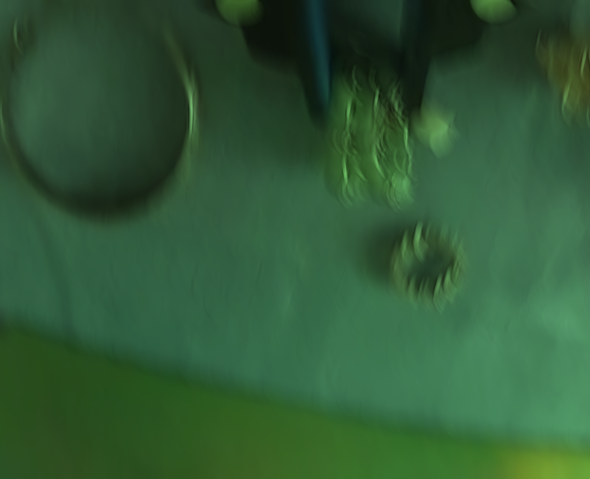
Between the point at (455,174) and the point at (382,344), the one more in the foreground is the point at (455,174).
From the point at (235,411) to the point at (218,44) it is 11.5 centimetres.
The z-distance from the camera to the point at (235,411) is 17.2 centimetres.
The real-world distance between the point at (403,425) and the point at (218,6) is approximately 16.2 centimetres.
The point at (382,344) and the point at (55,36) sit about 13.6 centimetres from each other.
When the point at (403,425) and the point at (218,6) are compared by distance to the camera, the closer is the point at (218,6).
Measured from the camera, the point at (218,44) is 12.5 centimetres away.
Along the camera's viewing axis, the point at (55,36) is 12.3 centimetres out.
